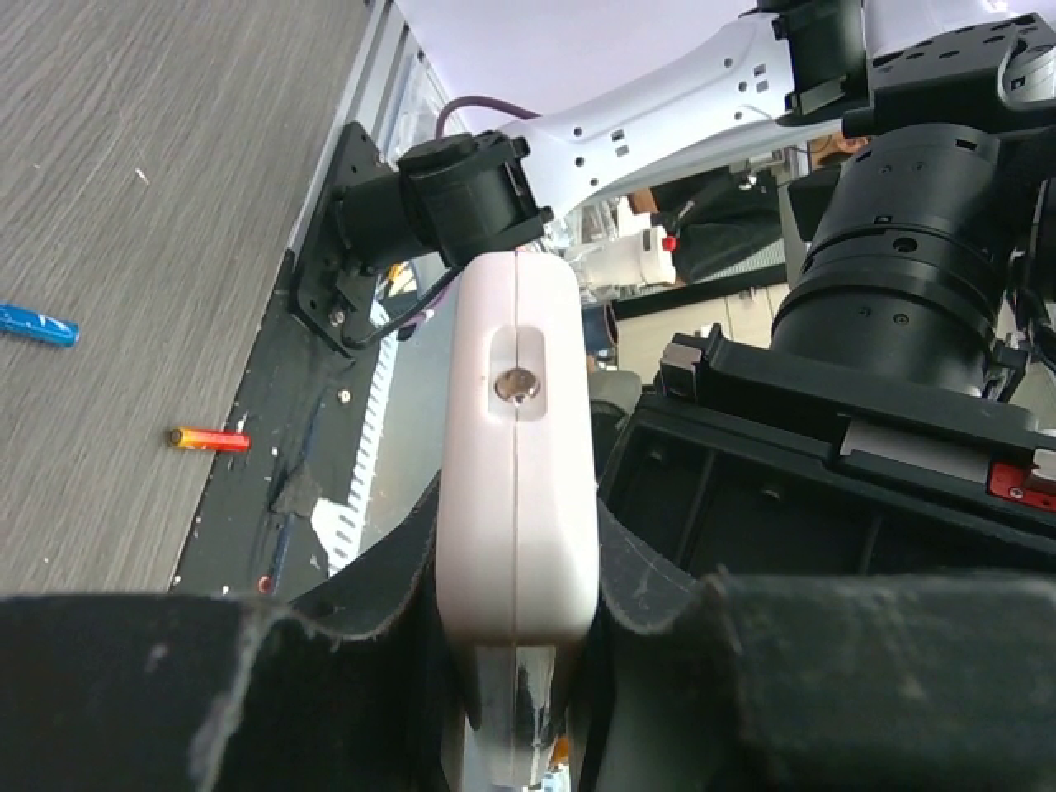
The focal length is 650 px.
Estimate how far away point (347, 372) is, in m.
0.460
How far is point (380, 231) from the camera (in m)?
0.453
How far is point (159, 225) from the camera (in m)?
0.334
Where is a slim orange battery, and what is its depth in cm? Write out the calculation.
Location: (192, 438)
Opposite edges: (168, 437), (249, 442)
Apparent size = √((249 - 168)² + (442 - 437)²) = 81 px
Real size ≈ 4.3 cm
Distance from the camera = focal length · real size / apparent size = 650 · 4.3 / 81 = 34.5 cm
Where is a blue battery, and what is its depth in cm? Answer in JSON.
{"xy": [27, 322], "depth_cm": 25.4}
